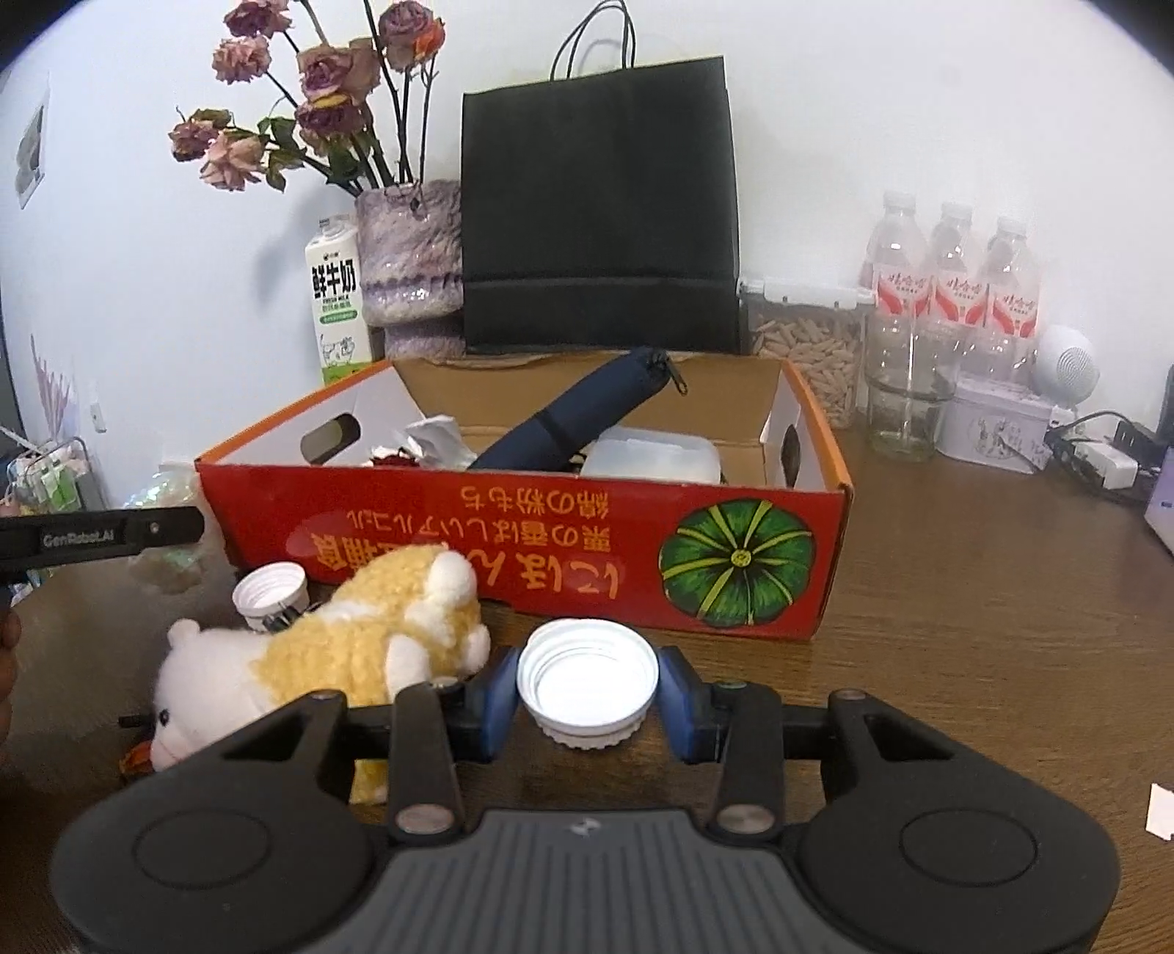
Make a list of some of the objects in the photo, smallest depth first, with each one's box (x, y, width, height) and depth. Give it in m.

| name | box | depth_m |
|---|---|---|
| yellow white plush toy | [151, 545, 339, 259] | 0.168 |
| red cardboard box | [197, 354, 656, 285] | 0.199 |
| dark blue folded umbrella | [470, 347, 217, 124] | 0.269 |
| dried pink rose | [296, 92, 72, 44] | 0.347 |
| clear plastic bottle | [963, 217, 78, 167] | 0.367 |
| dried pink rose | [200, 132, 65, 59] | 0.368 |
| clear plastic bottle | [927, 203, 58, 123] | 0.390 |
| clear plastic container | [740, 279, 135, 150] | 0.408 |
| black paper bag | [462, 58, 284, 295] | 0.419 |
| milk carton | [306, 215, 76, 169] | 0.578 |

